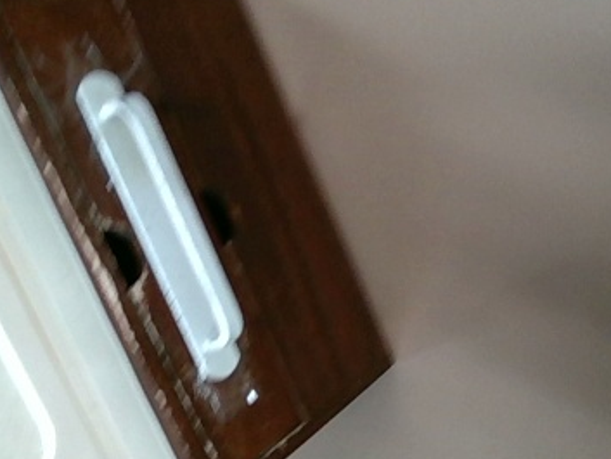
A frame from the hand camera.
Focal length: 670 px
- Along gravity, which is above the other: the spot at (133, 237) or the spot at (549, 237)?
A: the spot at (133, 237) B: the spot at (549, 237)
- A: the spot at (133, 237)
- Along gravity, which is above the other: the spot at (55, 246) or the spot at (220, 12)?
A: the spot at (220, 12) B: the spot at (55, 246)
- B: the spot at (55, 246)
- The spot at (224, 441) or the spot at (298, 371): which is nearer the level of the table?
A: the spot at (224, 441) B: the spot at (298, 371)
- B: the spot at (298, 371)
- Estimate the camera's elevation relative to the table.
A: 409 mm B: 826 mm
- A: 409 mm
